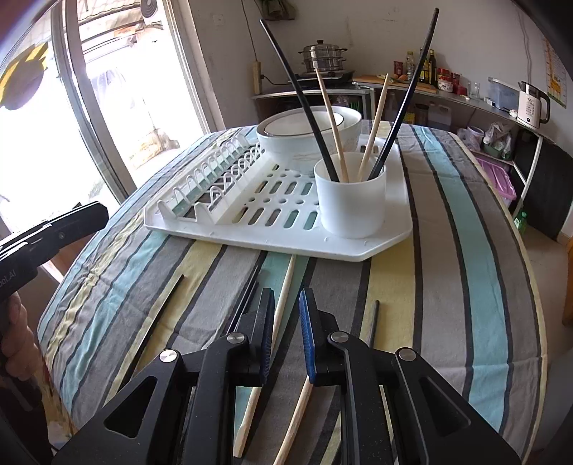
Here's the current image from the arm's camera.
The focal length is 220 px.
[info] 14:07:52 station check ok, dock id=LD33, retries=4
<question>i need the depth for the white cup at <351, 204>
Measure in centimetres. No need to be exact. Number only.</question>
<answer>18</answer>
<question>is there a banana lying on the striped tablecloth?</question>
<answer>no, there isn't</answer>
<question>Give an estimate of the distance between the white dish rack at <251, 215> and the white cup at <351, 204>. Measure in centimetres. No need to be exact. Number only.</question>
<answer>13</answer>
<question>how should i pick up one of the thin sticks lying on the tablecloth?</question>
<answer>pinch it gently near the middle</answer>
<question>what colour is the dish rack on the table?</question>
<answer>the dish rack is white.</answer>
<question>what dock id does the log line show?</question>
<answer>LD33</answer>
